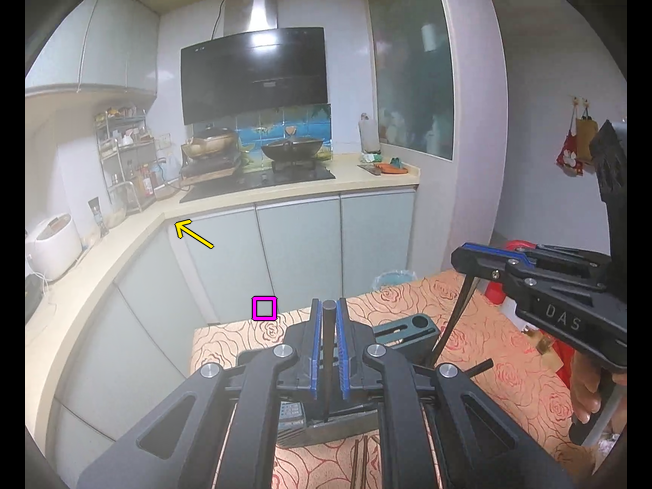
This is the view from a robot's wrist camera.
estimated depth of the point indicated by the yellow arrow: 883 millimeters
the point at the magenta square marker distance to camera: 1218 millimeters
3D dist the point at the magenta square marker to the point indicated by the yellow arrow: 638 millimeters
